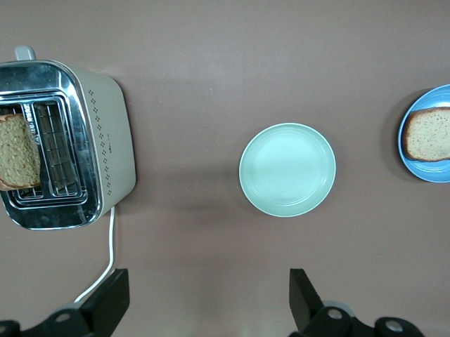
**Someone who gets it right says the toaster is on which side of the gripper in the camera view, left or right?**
left

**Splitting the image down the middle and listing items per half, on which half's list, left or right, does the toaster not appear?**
right

